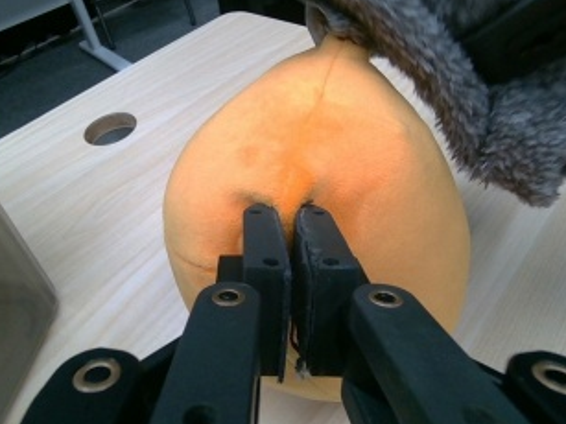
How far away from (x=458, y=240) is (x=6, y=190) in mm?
336

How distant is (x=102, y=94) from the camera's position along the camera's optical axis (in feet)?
1.310

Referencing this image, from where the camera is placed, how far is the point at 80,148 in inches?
13.41

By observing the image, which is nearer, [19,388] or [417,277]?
[417,277]

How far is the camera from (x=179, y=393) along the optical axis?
0.049 metres

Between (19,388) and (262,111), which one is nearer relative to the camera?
(262,111)

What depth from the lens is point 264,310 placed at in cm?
7.8

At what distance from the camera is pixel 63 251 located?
0.263 metres

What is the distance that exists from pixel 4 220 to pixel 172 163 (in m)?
0.146

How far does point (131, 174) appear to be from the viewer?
312 mm

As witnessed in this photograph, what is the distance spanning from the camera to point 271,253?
82 millimetres

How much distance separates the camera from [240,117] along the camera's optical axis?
12.3 cm

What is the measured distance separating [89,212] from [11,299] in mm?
102

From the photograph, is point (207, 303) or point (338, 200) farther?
point (338, 200)

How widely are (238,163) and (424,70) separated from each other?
7.6 cm

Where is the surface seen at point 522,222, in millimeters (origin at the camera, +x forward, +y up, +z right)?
(260, -6, 147)

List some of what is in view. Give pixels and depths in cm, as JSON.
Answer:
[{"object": "orange plush", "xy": [319, 170], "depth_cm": 10.5}]

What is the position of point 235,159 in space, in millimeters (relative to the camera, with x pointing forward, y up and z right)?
(113, 15, -14)
